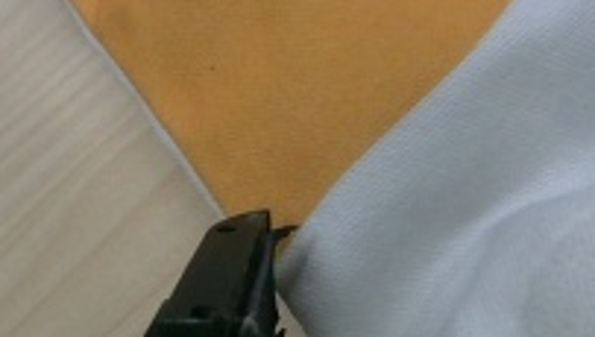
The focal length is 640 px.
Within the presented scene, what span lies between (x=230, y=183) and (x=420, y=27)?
2.28 inches

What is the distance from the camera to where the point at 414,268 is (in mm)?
100

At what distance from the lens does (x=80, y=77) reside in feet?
0.64

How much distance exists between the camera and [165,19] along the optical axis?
186mm

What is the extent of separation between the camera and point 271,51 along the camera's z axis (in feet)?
0.53

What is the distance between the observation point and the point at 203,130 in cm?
16.6

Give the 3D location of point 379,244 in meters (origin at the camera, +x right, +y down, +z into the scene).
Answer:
(0.013, 0.012, 0.100)

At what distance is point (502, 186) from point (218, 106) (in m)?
0.08

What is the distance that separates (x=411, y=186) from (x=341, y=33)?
2.48 inches

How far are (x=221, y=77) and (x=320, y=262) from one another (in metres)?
0.08

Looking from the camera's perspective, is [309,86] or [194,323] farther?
[309,86]

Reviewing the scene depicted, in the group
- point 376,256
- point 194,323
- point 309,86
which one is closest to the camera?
point 194,323

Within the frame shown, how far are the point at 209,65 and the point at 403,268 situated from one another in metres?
0.09

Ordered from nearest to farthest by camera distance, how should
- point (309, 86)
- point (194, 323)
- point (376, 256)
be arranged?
point (194, 323) < point (376, 256) < point (309, 86)

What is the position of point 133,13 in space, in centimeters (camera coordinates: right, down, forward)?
(-4.7, -4.5, 19.3)

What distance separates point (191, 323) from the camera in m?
0.07

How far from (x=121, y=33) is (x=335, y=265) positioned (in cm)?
12.2

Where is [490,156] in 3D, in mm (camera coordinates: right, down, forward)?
(33, -2, 108)

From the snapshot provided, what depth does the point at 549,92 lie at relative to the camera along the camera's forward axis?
11.3 centimetres

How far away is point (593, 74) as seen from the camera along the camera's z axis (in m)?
0.11

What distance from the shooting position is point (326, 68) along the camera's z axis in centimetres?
15.3

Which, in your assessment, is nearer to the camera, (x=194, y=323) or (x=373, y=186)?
(x=194, y=323)

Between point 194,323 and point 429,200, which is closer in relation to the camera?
point 194,323
